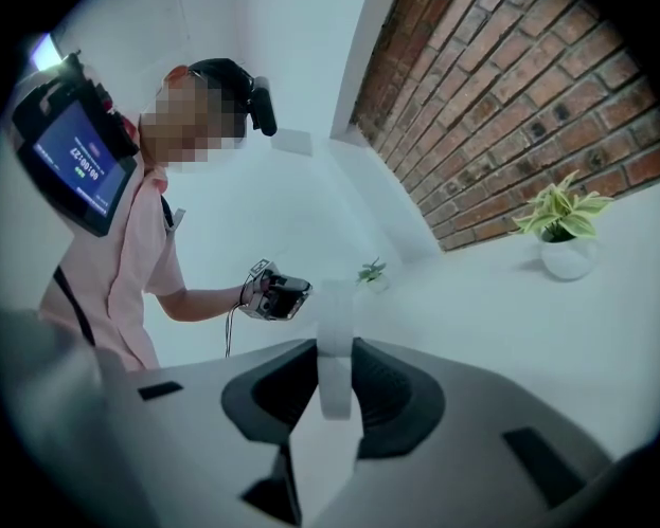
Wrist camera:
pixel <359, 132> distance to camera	63.1 centimetres.
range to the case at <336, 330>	10.3 centimetres.
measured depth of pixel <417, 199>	58.0 centimetres.
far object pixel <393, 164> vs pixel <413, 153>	Pixel <393, 164>.
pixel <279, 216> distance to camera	69.3 centimetres.
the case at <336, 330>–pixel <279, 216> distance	68.7 centimetres.
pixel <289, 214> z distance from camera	70.1 centimetres.
